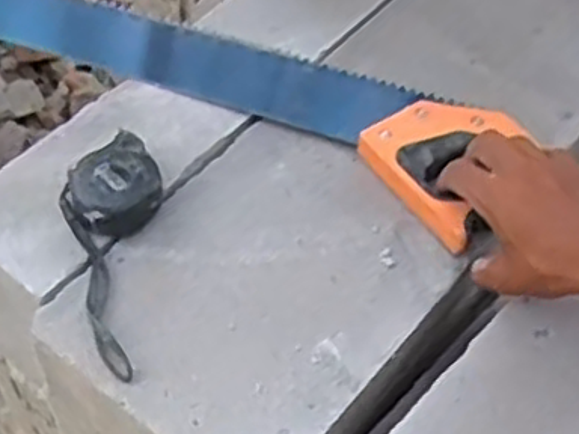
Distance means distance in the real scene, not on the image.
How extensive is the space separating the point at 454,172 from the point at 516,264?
9.0 cm

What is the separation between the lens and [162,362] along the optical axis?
1.913 feet

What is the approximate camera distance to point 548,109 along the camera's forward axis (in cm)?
72.1

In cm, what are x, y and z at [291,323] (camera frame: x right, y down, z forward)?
(0.2, 7.2, 60.9)

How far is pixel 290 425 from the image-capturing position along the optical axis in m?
0.567

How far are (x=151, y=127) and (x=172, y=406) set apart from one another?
0.218 m

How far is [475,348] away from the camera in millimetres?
605

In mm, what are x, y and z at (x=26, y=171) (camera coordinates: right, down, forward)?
(-183, -31, 644)

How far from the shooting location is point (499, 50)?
759mm

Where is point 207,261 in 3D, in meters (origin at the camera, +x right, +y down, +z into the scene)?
(-0.057, 0.031, 0.631)

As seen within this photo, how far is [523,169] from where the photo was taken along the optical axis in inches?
22.96

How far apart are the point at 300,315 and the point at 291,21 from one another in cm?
27.6

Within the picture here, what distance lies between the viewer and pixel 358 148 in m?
0.686

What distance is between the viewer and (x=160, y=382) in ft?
1.889

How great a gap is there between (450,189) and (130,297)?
232mm

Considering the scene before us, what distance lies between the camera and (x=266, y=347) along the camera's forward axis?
0.599m

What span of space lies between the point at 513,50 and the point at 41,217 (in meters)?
0.404
